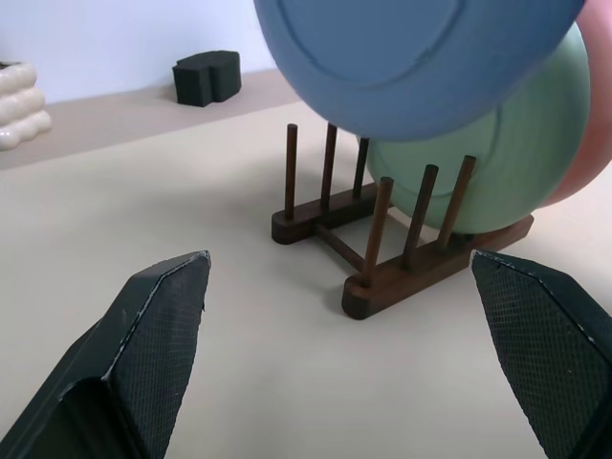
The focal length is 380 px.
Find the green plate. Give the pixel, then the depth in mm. <507, 163>, 242 mm
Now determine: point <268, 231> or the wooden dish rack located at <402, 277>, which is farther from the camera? point <268, 231>
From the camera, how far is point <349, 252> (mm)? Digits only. 288
